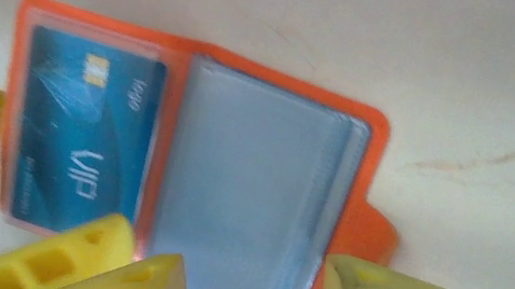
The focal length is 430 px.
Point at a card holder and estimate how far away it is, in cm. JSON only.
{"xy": [248, 179], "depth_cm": 15.5}
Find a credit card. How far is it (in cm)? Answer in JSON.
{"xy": [93, 93], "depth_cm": 16.2}
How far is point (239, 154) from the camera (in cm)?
15.6
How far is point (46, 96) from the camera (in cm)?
16.6
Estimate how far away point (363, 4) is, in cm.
13.1
